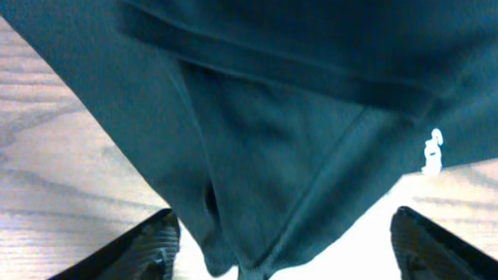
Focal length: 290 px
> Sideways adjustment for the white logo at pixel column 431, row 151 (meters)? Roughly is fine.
0.09 metres to the right
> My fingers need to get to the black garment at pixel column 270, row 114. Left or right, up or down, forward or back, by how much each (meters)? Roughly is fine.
0.01 metres to the left, 0.00 metres up, 0.07 metres forward
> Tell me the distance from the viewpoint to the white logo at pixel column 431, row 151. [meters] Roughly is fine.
0.17 metres
